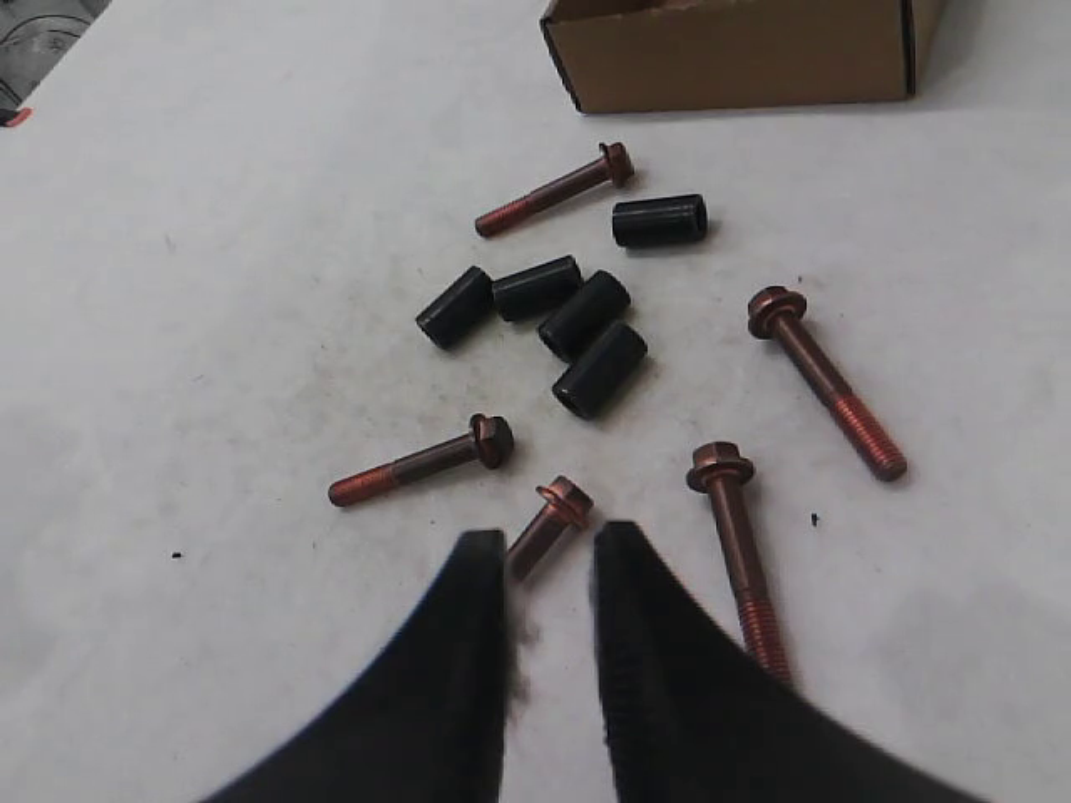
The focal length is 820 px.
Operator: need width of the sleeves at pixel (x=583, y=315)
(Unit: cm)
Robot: It's about 1.6 cm across.
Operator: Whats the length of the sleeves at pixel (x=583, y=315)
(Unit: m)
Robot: About 0.035 m.
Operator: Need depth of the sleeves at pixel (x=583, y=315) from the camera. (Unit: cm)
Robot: I'd say 29.2 cm.
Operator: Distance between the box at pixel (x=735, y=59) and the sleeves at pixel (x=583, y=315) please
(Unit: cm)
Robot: Estimated: 12.3 cm.
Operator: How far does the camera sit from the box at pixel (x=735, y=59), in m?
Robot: The camera is 0.322 m from the box at pixel (x=735, y=59).
